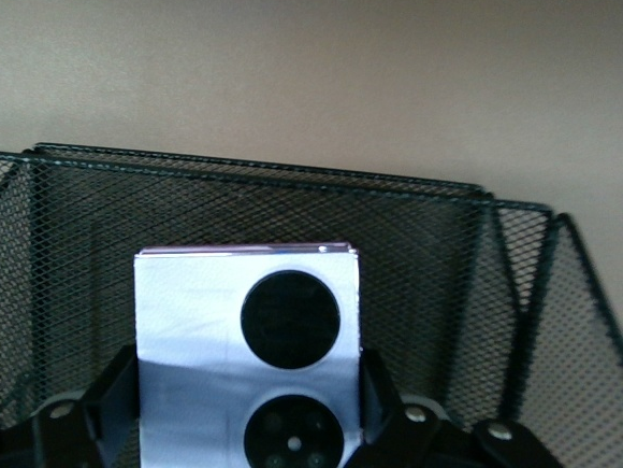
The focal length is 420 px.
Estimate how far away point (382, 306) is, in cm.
23.2
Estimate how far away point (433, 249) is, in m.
0.225
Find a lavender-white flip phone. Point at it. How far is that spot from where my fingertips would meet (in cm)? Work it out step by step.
Where the fingertips would meet: at (254, 363), depth ≈ 16.4 cm
Lavender-white flip phone: at (247, 328), depth ≈ 13.4 cm
Forward = object depth − fingertip depth = 13.4 − 16.4 = -3.0 cm
Right of the fingertips ≈ 0.0 cm
Down from the fingertips ≈ -2.2 cm
Distance = √(forward² + right² + down²) = √((-3.0)² + 0.0² + (-2.2)²) = 3.7 cm
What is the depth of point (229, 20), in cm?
20.7
